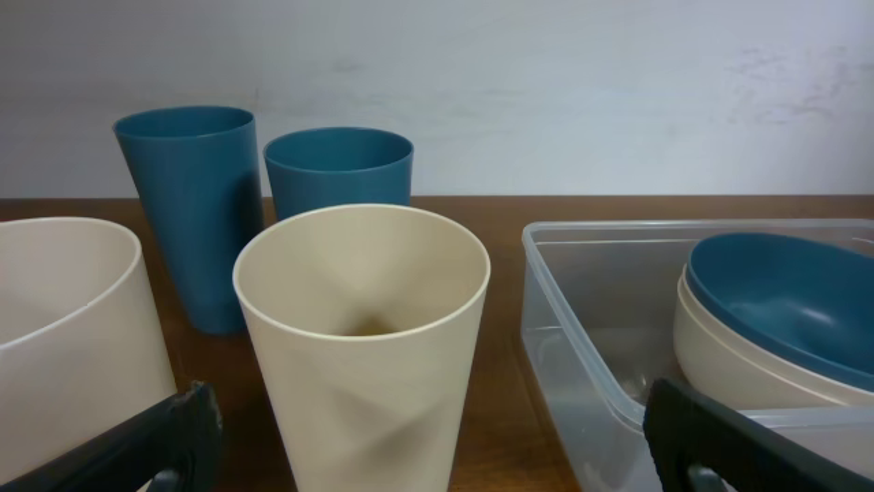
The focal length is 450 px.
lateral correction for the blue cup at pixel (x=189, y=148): left: 15.8 cm
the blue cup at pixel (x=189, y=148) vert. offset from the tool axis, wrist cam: up: 0.6 cm
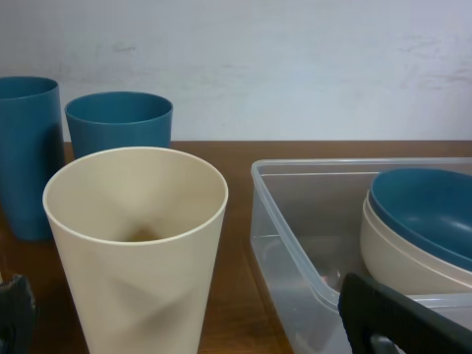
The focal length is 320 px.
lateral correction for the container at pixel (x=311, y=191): right: 13.5 cm
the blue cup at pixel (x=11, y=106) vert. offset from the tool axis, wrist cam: up: 0.6 cm
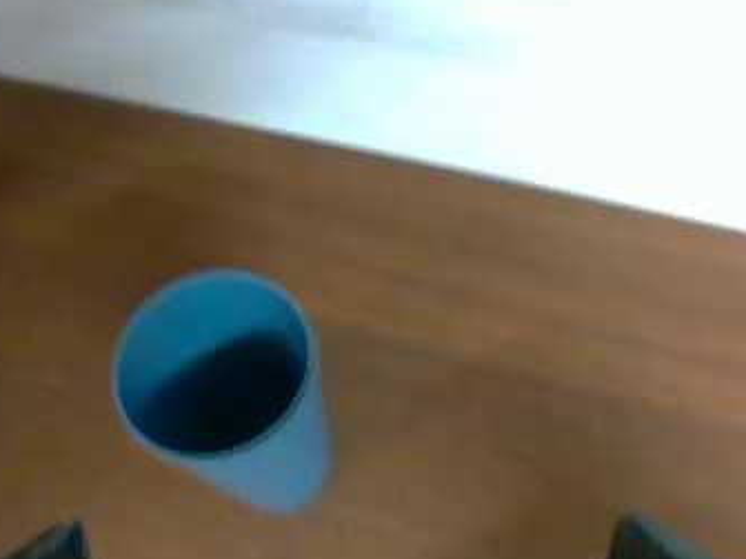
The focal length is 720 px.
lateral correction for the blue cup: left: 7.8 cm
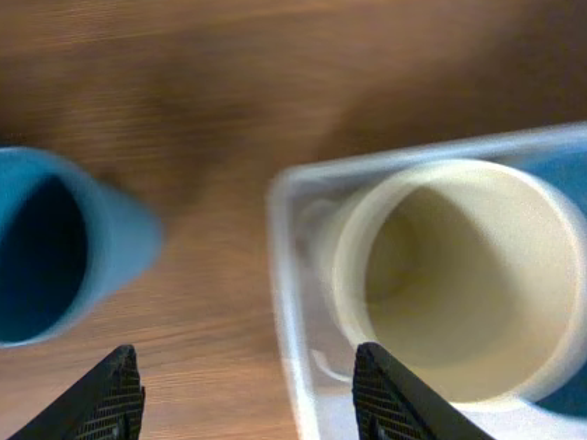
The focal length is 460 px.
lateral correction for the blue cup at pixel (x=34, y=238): left: 15.1 cm
